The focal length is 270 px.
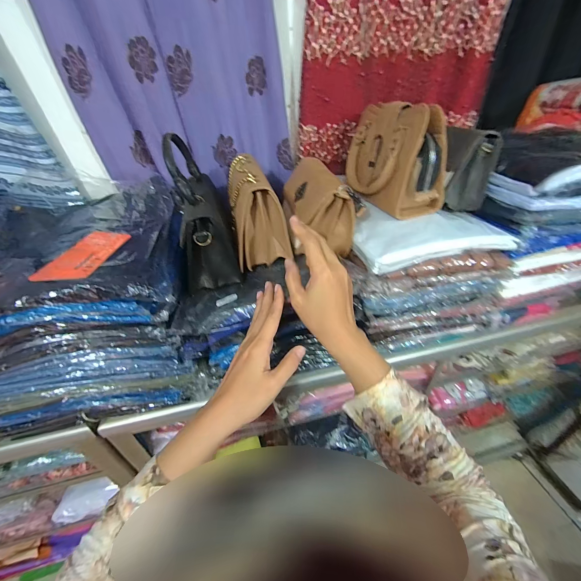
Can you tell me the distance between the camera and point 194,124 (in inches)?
20.35

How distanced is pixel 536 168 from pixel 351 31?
1.340 ft

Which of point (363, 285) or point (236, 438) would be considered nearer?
point (363, 285)

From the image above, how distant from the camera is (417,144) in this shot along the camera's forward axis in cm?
41.0

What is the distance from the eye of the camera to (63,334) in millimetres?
349

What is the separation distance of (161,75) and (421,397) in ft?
2.091

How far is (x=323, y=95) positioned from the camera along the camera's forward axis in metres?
0.542

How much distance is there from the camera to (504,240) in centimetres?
42.0

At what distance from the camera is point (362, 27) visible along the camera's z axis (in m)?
0.489

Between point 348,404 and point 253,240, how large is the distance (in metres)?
0.287

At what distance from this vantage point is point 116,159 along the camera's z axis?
1.767 feet

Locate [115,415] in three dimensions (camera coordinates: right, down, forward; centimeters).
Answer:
(-29.3, 20.9, 45.4)

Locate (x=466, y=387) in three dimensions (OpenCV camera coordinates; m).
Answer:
(0.584, 0.323, 0.896)

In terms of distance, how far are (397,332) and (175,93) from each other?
1.977 feet

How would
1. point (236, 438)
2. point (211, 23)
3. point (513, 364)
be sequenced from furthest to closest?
1. point (513, 364)
2. point (236, 438)
3. point (211, 23)

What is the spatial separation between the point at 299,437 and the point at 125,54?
90.3cm

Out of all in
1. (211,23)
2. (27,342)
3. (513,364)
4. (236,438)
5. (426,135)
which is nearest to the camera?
(27,342)

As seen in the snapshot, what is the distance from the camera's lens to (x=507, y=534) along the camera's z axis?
0.824ft

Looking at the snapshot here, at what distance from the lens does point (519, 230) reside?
44.0 centimetres

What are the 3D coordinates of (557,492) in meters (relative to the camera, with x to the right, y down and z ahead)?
(1.249, 0.946, 1.266)

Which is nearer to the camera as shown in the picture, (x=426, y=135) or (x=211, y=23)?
(x=426, y=135)

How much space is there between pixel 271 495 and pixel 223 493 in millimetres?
130
